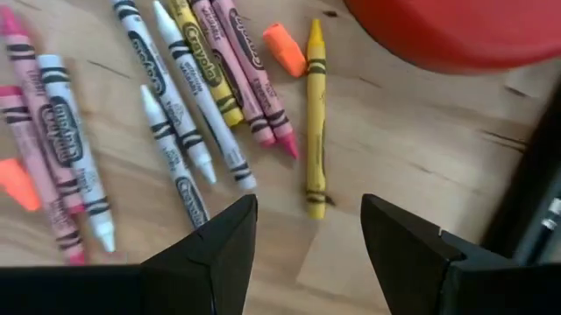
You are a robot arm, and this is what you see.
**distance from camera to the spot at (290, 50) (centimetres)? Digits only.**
12.6

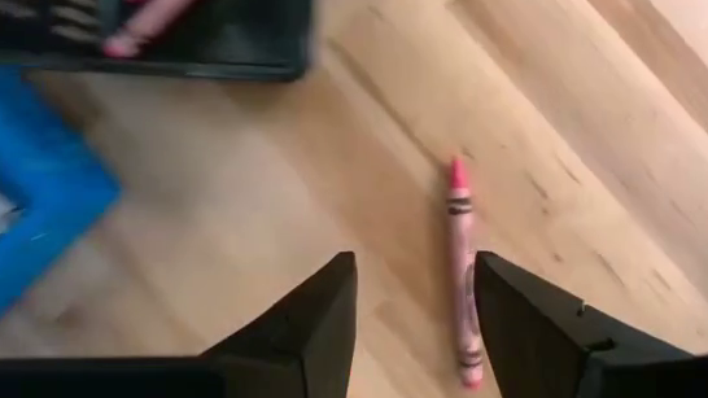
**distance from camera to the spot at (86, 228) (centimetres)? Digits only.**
18.1

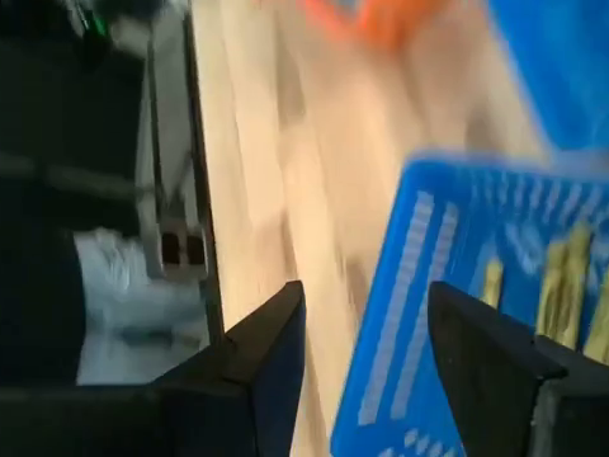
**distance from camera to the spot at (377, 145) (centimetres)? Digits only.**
27.7

